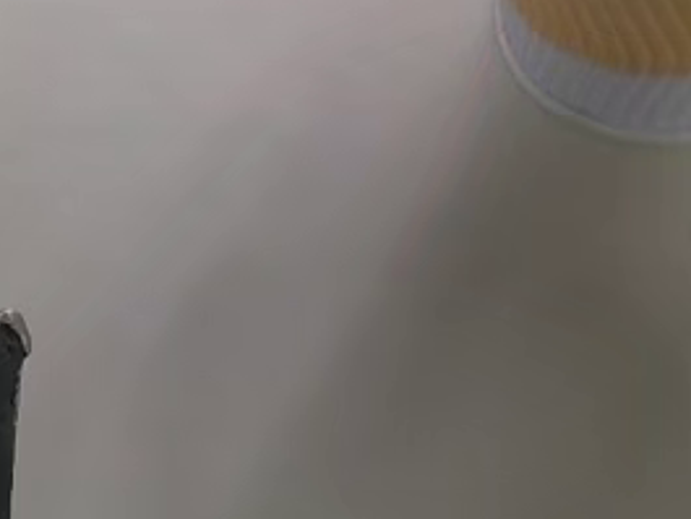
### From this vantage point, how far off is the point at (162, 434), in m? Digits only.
0.200

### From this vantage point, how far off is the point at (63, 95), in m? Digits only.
0.241

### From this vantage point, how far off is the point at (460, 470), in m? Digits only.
0.186

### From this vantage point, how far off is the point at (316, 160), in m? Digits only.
0.221

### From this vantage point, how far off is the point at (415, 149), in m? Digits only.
0.218

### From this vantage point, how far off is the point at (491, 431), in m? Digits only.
0.187

